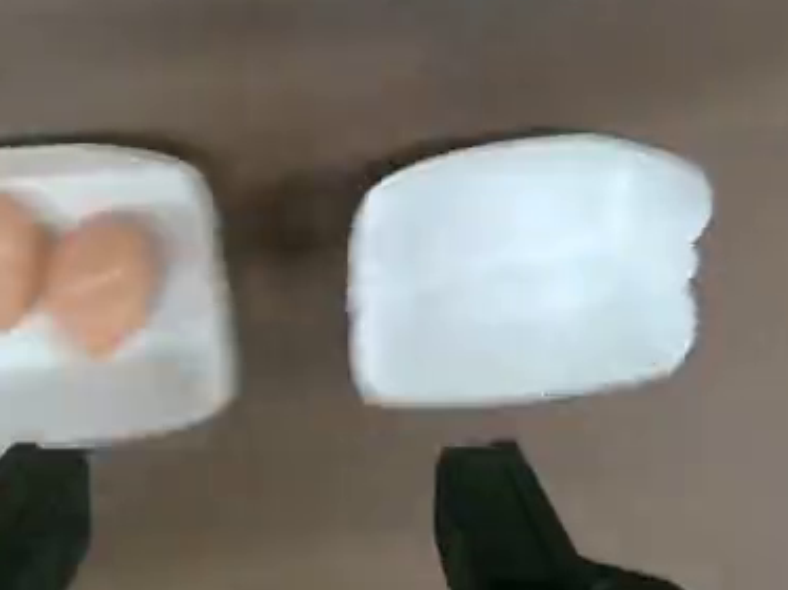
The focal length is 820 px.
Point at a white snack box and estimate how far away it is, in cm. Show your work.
Position in the image: (525, 266)
Endpoints: (348, 280), (698, 260)
Span in the image = √((698 − 348)² + (280 − 260)²) = 351 px
Actual span ≈ 14.6 cm
Depth = focal length × actual span ÷ span in the image = 820 × 14.6 ÷ 351 = 34.1 cm
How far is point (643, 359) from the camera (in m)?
0.347
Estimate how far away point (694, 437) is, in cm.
40.7
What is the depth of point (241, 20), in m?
0.316
